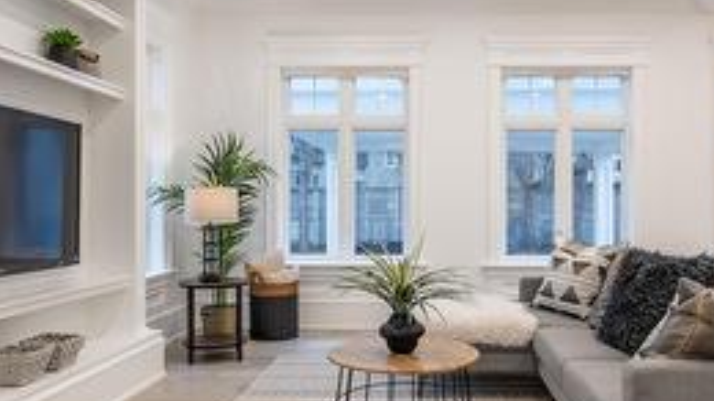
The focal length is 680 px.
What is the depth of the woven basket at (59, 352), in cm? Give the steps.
Endpoints: (20, 341), (85, 338)
Physical span ≈ 34.3 cm
Span in the image = √((85 − 20)² + (341 − 338)²) = 65 px
Depth = focal length × physical span ÷ span in the image = 680 × 34.3 ÷ 65 = 358.8 cm
